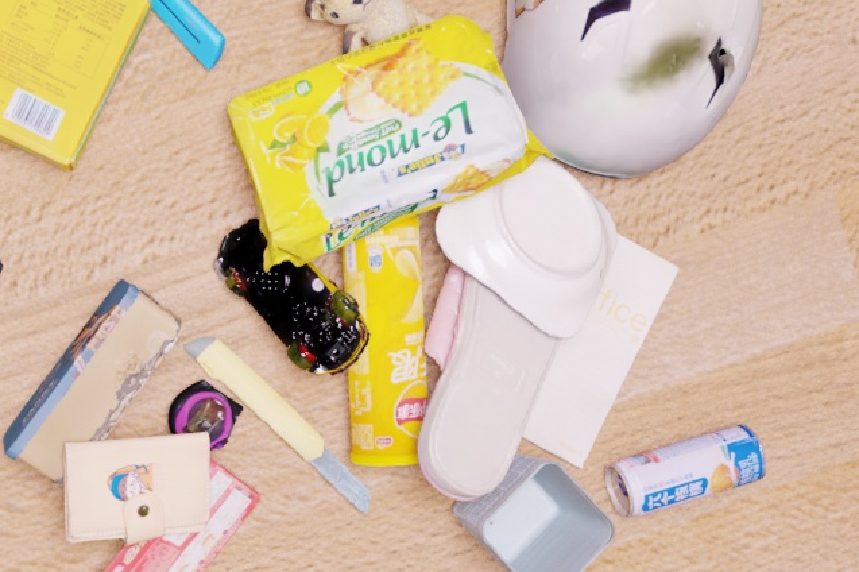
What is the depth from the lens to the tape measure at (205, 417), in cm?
105.1
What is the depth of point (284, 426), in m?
1.062
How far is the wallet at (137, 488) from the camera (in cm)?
97.8
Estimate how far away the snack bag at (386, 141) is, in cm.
101.8
